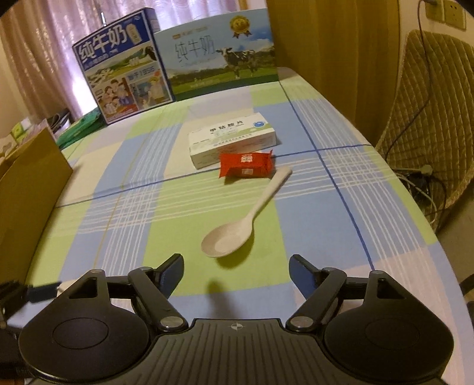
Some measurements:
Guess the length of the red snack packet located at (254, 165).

6.6 cm

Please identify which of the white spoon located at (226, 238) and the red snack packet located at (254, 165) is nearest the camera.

the white spoon

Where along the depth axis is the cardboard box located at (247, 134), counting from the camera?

30.1 cm

